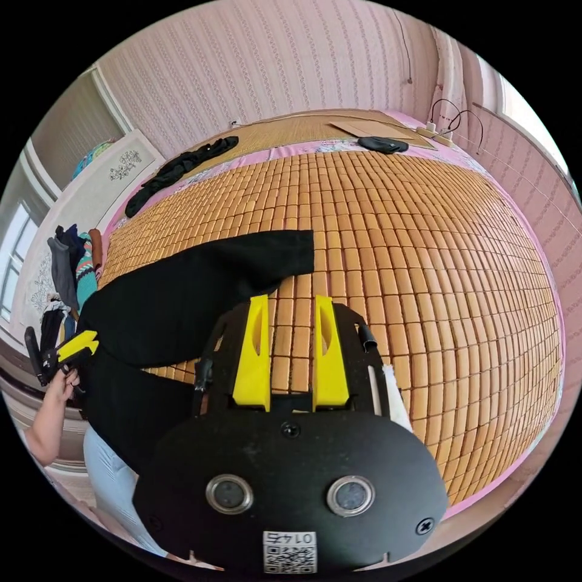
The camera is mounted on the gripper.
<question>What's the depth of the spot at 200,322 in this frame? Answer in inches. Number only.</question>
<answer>9.2</answer>
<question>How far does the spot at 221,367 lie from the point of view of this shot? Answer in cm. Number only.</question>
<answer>6.8</answer>
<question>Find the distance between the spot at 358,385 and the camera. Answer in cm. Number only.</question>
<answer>6.2</answer>
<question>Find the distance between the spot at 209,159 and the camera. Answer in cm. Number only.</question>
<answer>60.4</answer>
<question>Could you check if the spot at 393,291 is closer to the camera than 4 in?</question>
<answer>no</answer>
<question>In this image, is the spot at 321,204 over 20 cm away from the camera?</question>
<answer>yes</answer>
